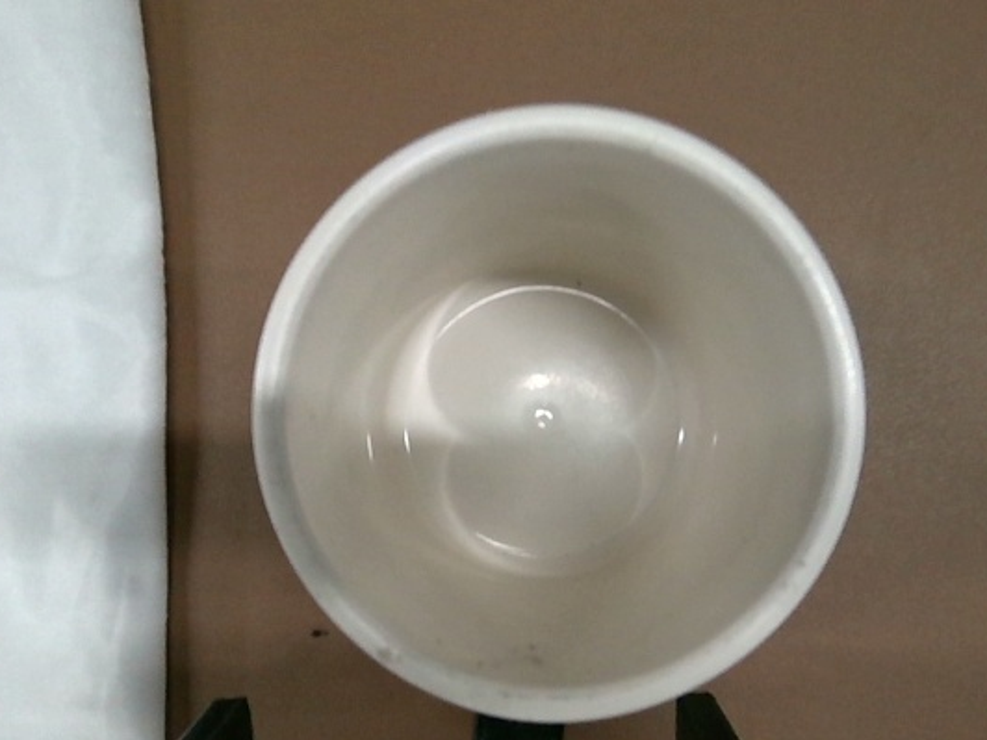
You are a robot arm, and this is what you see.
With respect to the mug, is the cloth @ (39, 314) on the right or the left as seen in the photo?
Left.
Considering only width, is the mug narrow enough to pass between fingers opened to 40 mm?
No.
